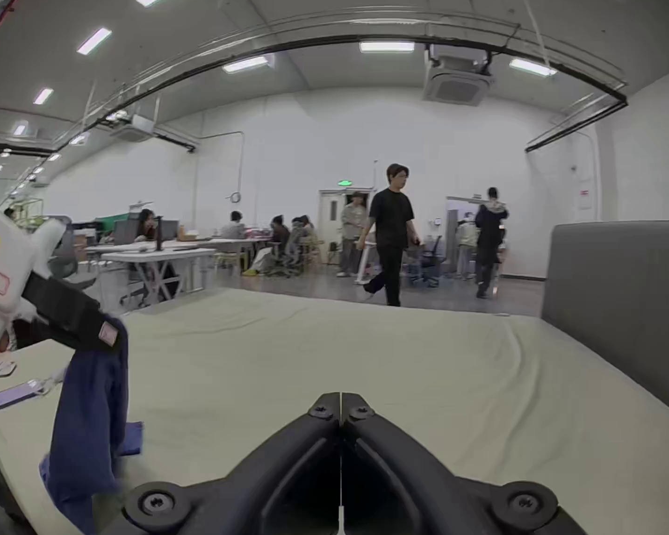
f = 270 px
Compute the depth of the spot at pixel (322, 86) in camera coordinates. Measure in meters. Tell me briefly.
Answer:
6.75 m from the camera.
Less than 3 m between the lens and the spot at pixel (403, 67)?
Answer:
No.
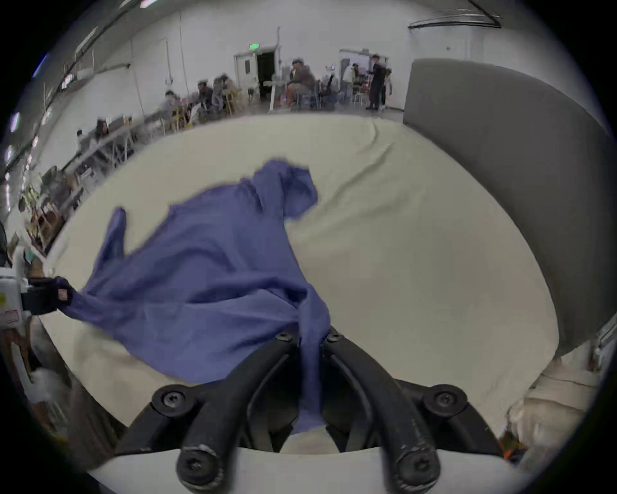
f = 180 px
Compute the depth of the spot at pixel (332, 93) in camera coordinates. Measure in meters. Tell me briefly.
Answer:
3.53 m from the camera.
Less than 0.1 m between the lens and the spot at pixel (302, 216)?
Answer:
No.
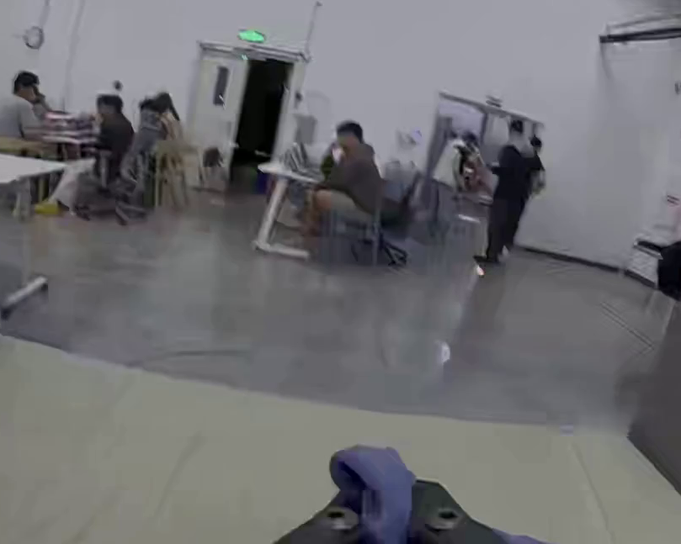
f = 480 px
Compute the depth of the spot at pixel (603, 299) in camera coordinates. Measure in meters. Tell me briefly.
Answer:
5.41 m from the camera.
Less than 10 m between the lens and the spot at pixel (169, 75)?
Answer:
Yes.
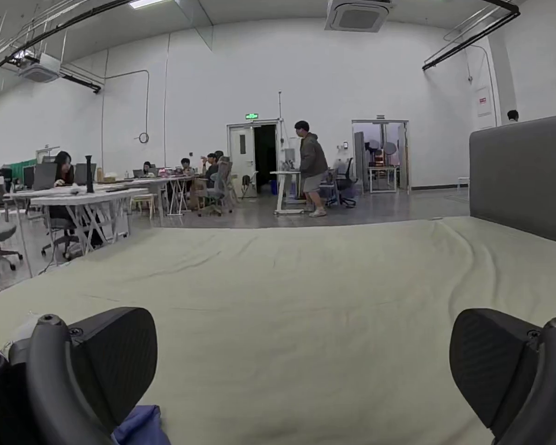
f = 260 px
Compute the depth of the spot at pixel (125, 114) in camera coordinates. Measure in meters. Tell me briefly.
Answer:
6.95 m from the camera.
Less than 9 m between the lens and the spot at pixel (402, 61)?
Answer:
Yes.
